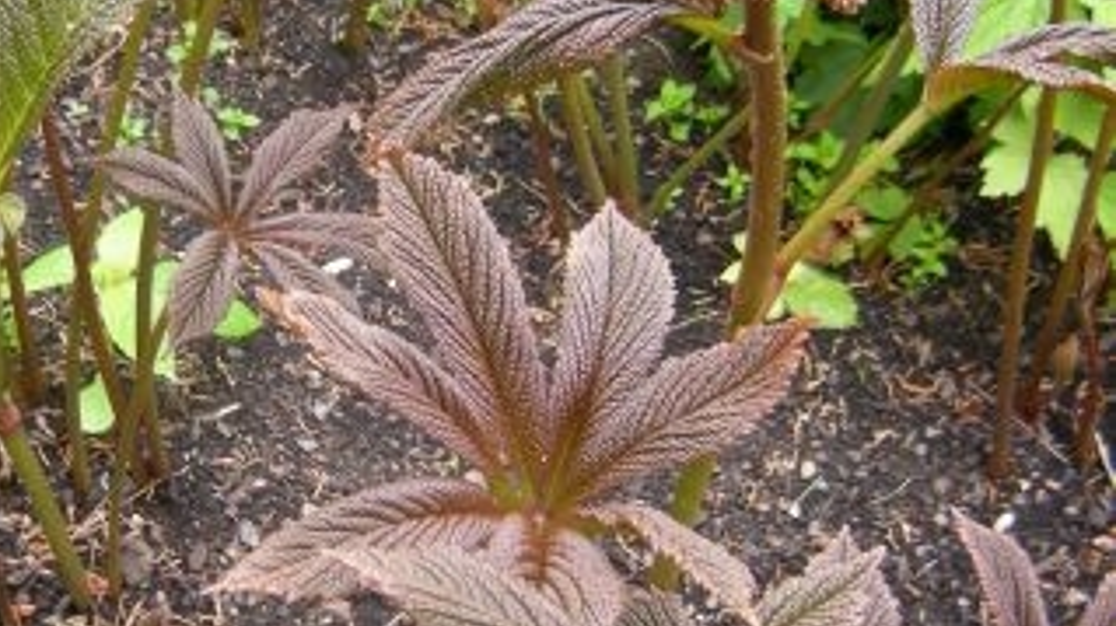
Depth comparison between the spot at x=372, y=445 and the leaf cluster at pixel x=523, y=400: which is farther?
spot at x=372, y=445
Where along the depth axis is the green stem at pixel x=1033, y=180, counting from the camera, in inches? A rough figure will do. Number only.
82
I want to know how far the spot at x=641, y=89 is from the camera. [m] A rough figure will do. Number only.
2.62
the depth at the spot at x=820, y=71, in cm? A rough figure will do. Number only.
259
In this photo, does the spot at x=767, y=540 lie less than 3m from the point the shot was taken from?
Yes
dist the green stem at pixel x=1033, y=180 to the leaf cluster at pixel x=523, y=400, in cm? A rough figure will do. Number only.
90
